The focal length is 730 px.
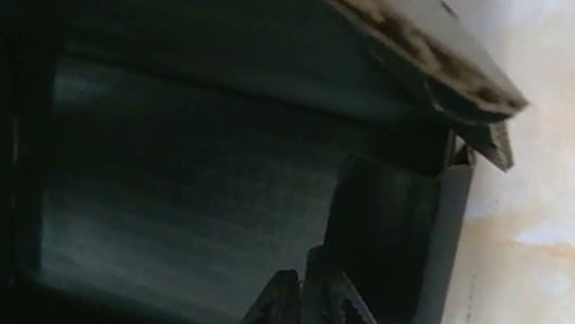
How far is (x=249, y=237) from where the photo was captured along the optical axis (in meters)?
0.187

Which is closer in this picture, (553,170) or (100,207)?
(553,170)

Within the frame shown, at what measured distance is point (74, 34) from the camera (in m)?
0.177

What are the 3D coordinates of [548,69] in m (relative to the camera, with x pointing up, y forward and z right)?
(0.020, 0.153, 0.056)

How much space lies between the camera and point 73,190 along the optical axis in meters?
0.205

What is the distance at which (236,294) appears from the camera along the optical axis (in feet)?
0.628

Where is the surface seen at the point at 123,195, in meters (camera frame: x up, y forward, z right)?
(-0.009, 0.199, -0.044)

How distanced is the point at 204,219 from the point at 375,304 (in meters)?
0.060

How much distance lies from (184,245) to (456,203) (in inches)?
3.02

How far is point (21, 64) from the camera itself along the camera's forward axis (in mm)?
202

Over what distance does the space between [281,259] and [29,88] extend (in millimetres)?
84

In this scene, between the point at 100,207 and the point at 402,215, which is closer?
the point at 402,215

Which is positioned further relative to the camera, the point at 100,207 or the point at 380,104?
the point at 100,207

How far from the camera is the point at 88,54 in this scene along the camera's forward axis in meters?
0.192

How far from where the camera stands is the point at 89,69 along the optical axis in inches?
7.68

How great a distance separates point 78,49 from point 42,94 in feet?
0.064

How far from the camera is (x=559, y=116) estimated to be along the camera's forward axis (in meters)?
0.154

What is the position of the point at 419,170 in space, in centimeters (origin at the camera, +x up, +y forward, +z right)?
(-0.2, 16.4, 3.0)

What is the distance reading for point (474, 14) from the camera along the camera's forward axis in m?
0.157

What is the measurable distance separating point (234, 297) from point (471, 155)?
7.4 cm

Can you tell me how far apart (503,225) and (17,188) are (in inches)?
5.26
